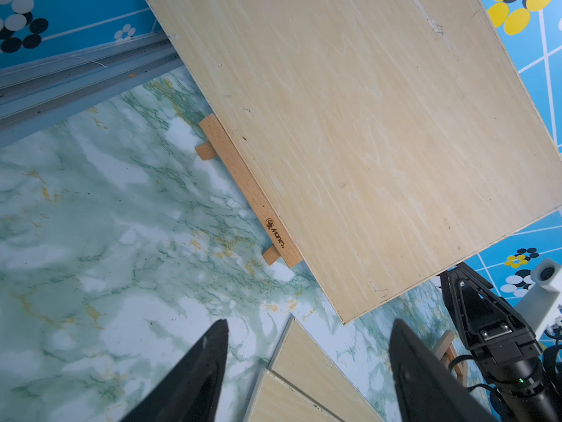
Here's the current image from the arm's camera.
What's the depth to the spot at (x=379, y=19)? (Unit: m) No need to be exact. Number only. 0.23
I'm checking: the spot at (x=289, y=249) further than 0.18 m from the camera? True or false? True
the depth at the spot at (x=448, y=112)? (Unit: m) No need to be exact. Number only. 0.24
